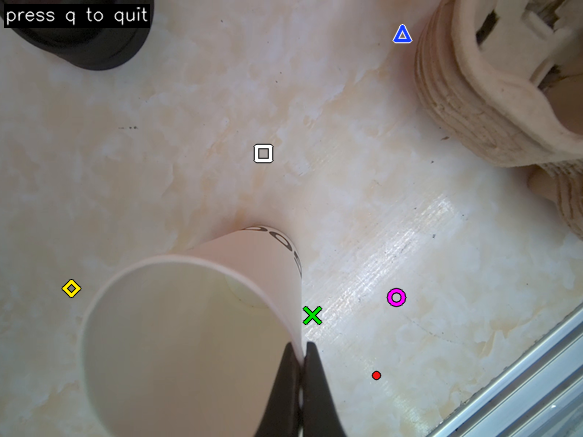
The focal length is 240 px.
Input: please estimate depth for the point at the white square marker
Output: 18.9 cm
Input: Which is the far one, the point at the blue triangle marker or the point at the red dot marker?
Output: The point at the red dot marker
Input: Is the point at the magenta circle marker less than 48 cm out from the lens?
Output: Yes
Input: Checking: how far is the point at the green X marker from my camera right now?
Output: 20.5 cm
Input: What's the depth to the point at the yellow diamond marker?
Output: 21.0 cm
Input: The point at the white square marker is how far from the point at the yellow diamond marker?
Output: 19.0 cm
